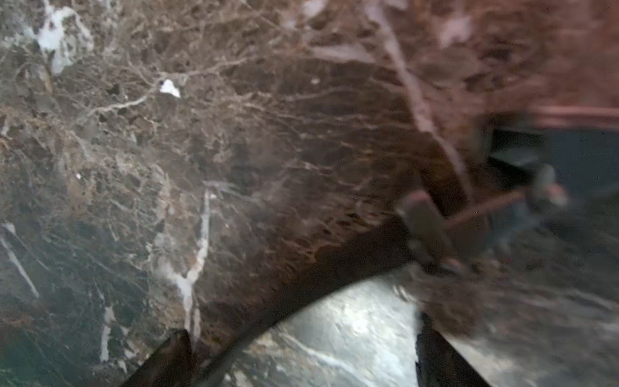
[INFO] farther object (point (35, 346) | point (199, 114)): point (35, 346)
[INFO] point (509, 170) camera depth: 9 centimeters
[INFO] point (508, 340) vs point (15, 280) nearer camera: point (508, 340)
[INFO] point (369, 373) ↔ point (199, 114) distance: 12 centimeters
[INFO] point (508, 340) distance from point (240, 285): 10 centimeters
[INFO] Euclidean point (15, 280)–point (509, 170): 26 centimeters
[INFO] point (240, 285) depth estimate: 12 centimeters
